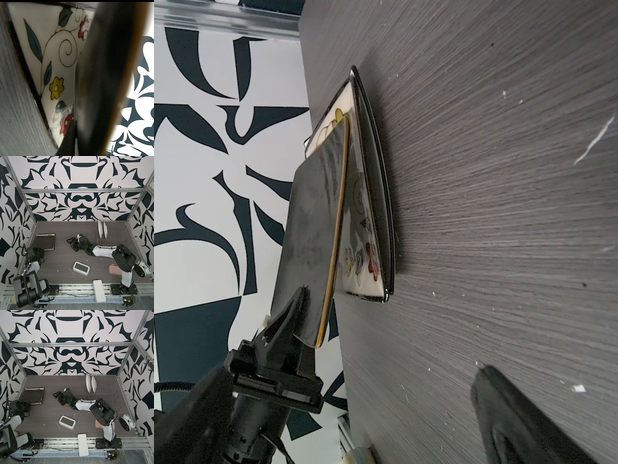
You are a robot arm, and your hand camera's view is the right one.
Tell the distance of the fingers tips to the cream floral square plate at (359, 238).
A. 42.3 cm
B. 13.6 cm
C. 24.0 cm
C

